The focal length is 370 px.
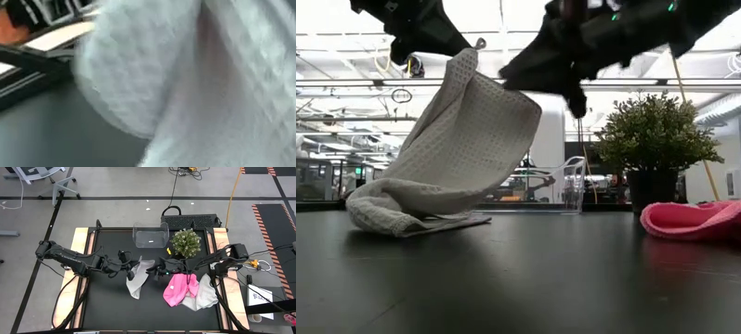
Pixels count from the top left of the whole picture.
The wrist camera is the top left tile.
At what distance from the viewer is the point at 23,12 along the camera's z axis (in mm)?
2435

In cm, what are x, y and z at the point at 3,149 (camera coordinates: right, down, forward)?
(-18.3, 8.2, 44.8)

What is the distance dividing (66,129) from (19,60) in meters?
0.130

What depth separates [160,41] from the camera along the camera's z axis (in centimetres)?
13.0

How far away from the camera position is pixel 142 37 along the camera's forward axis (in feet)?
0.424

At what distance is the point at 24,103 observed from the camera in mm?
519

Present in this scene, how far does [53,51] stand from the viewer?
525mm

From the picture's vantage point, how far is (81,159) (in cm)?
38.2

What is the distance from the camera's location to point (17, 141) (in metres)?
0.450

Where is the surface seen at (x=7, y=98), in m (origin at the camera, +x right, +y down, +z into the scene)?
(-0.203, 0.021, 0.522)

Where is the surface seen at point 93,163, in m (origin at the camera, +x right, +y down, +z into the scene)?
(-0.056, 0.083, 0.371)

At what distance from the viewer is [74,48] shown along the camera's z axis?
535mm

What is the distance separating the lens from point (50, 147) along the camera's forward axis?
1.373 ft
